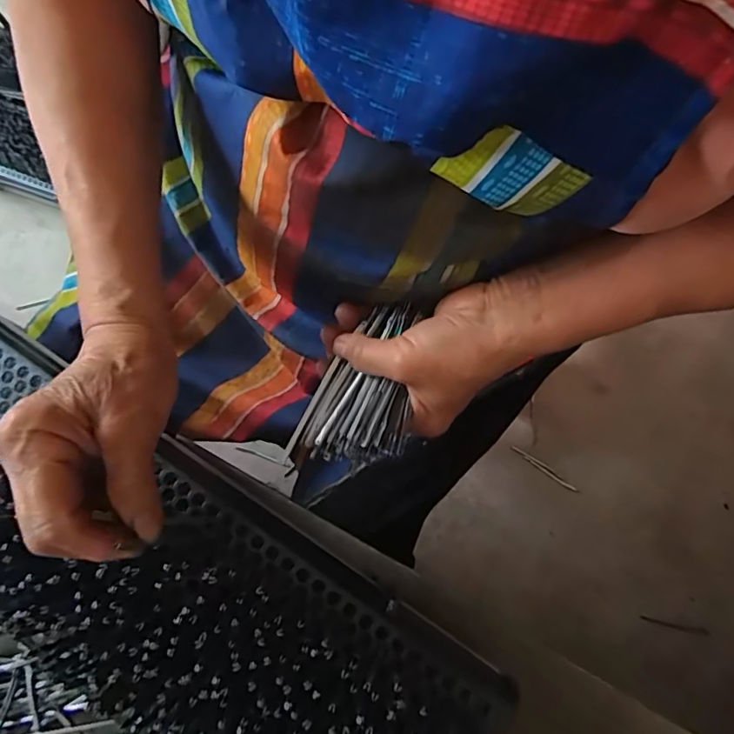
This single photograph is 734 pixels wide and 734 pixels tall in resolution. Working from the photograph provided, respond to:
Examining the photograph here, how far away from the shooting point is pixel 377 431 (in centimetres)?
30.9

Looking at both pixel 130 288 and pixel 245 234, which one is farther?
pixel 245 234

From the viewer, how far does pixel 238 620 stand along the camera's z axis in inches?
11.78

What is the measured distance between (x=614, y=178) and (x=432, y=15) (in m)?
0.094

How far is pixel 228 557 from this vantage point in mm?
341

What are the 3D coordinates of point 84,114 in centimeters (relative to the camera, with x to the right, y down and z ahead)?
(-14.8, -13.2, 28.0)

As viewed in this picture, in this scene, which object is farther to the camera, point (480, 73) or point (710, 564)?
point (710, 564)

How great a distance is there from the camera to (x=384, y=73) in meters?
0.167

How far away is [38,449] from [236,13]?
0.639 ft

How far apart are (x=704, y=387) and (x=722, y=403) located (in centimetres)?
4.3

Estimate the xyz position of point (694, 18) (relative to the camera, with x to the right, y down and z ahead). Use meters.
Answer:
(0.090, -0.096, 0.148)

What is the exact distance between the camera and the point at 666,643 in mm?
859

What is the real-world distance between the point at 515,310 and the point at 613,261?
5.9 centimetres

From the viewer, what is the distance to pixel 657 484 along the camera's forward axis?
925 mm

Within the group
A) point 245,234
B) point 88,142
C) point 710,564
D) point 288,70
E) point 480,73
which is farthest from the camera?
point 710,564

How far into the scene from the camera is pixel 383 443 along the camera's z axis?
0.302 m

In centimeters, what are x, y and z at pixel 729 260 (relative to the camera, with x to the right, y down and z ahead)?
(18.5, -5.4, 27.3)

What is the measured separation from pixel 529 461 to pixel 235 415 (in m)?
0.616

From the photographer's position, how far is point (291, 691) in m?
0.292

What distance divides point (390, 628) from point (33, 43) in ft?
1.250

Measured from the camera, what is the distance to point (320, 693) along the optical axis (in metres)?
0.293

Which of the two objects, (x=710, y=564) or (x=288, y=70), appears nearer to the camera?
(x=288, y=70)

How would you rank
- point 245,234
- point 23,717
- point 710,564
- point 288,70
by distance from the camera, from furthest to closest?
point 710,564 > point 23,717 > point 245,234 > point 288,70
